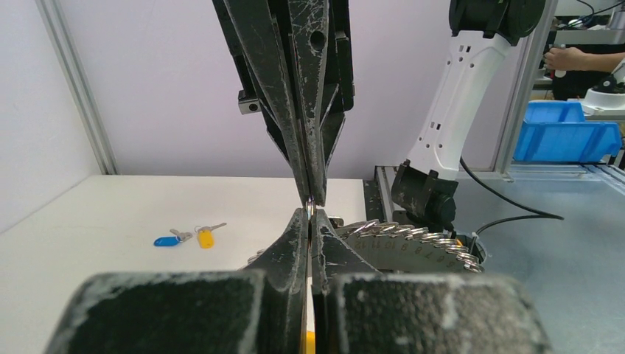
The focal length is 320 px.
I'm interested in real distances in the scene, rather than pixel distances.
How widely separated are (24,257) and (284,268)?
2.266 ft

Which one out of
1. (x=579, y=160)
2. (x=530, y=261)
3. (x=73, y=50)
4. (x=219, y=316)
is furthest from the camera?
(x=579, y=160)

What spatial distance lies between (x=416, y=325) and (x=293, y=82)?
0.466 ft

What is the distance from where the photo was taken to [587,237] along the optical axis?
1.801 feet

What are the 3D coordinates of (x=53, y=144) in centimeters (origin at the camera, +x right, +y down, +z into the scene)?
(-59.4, -8.0, 71.3)

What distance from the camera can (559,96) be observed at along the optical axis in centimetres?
140.8

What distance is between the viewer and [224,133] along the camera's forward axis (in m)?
0.806

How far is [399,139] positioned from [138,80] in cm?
64.6

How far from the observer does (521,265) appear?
49.6 centimetres

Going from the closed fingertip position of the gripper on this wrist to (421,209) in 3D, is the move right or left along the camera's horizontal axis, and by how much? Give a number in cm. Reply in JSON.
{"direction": "right", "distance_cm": 15.2}

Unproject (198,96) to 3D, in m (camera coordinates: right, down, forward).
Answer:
(-0.283, -0.200, 0.769)

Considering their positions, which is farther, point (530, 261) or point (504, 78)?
point (504, 78)

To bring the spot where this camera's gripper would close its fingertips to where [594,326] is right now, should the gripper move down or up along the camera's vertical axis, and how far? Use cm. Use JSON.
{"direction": "down", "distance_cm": 16.8}

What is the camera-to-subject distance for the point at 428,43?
67.8cm

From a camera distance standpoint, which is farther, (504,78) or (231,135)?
(231,135)

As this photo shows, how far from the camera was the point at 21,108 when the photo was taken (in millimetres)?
642

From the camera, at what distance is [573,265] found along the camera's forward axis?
492mm

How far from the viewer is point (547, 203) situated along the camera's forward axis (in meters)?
0.651

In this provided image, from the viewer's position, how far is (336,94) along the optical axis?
0.638 ft

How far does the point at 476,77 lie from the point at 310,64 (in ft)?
1.110

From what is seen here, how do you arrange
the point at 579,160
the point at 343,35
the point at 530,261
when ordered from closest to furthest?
the point at 343,35, the point at 530,261, the point at 579,160

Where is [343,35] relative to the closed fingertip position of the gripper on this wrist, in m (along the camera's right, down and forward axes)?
(0.019, -0.102, 0.036)

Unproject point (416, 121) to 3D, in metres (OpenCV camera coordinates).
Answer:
(0.240, -0.138, 0.757)

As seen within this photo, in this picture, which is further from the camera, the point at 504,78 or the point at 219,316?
the point at 504,78

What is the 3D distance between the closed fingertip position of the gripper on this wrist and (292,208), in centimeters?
51.8

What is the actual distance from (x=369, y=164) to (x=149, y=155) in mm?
585
